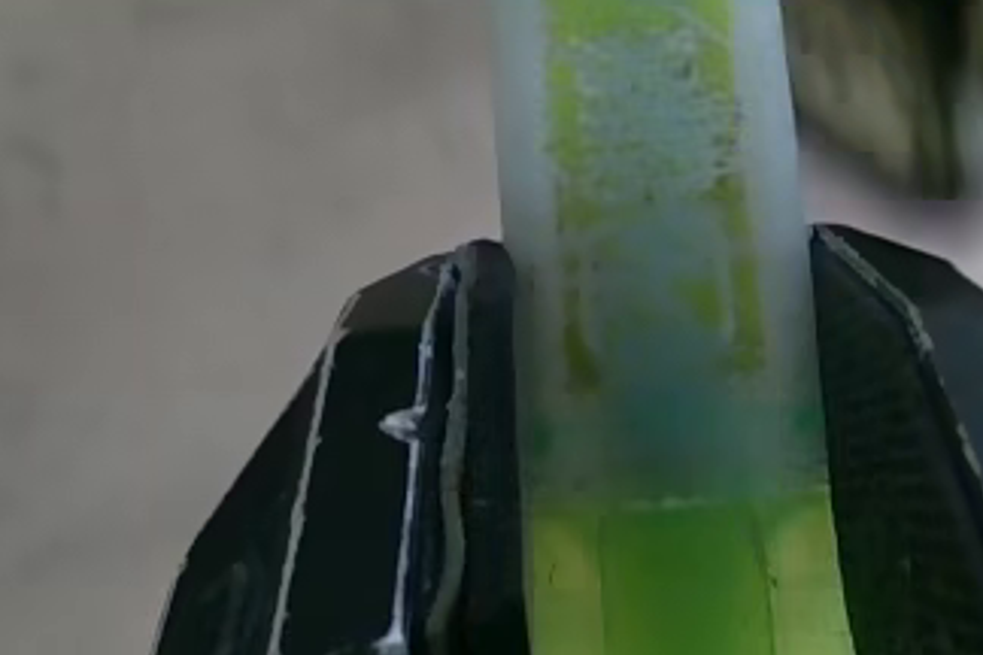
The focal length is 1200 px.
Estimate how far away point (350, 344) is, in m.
0.075
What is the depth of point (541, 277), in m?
0.091
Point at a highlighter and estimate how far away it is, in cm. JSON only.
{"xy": [632, 62], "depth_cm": 9.5}
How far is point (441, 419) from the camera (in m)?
0.069
